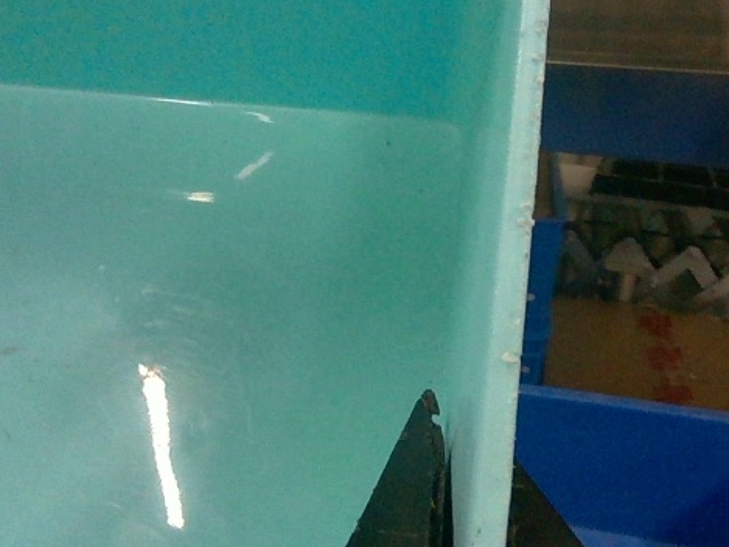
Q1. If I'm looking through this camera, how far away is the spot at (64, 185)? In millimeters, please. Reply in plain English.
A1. That's 199 millimeters.

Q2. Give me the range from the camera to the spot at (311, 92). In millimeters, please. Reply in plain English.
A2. About 194 millimeters.

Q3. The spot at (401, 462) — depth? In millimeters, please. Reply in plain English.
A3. The spot at (401, 462) sits about 79 millimeters away.

